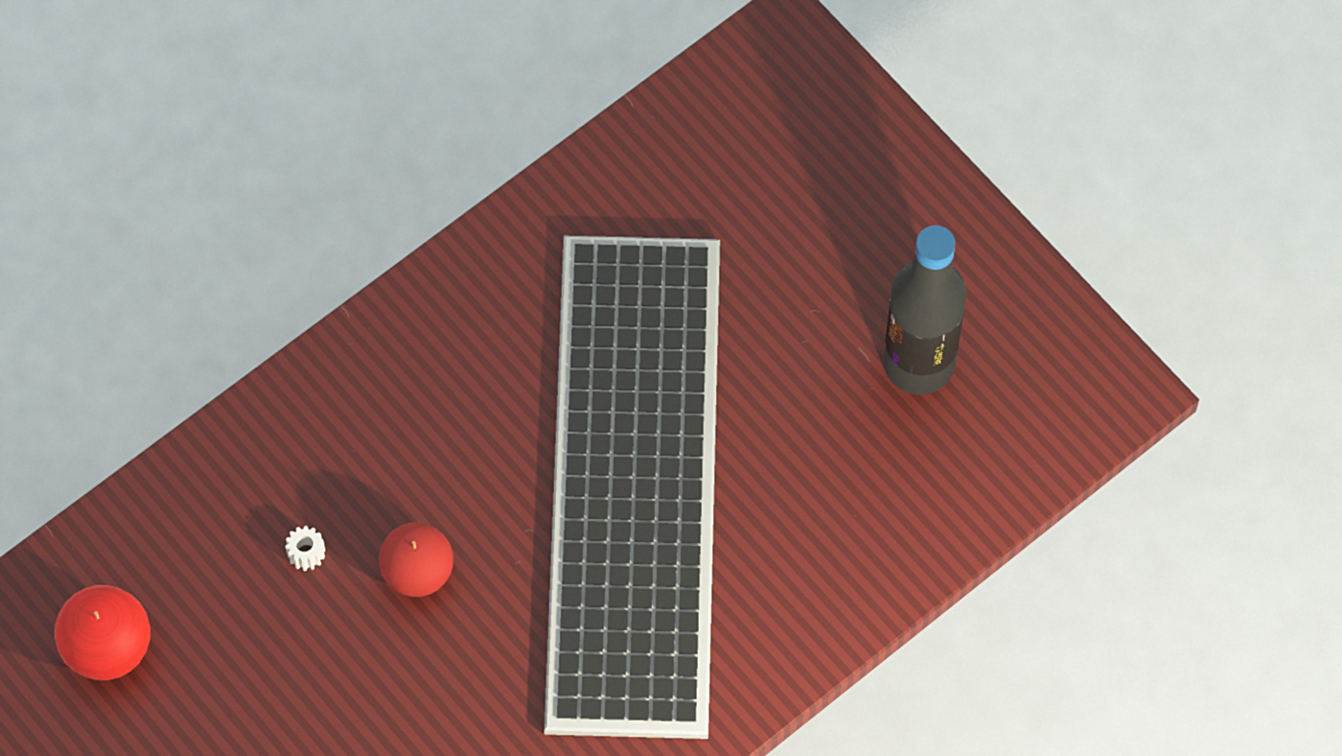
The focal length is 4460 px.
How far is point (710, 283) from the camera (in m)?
3.696
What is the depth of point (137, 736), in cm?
355.2
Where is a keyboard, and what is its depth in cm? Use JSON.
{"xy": [634, 488], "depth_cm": 362.3}
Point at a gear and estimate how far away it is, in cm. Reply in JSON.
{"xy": [303, 540], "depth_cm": 360.8}
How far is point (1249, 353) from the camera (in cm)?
434.6
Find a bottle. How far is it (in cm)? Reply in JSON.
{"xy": [925, 316], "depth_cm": 353.8}
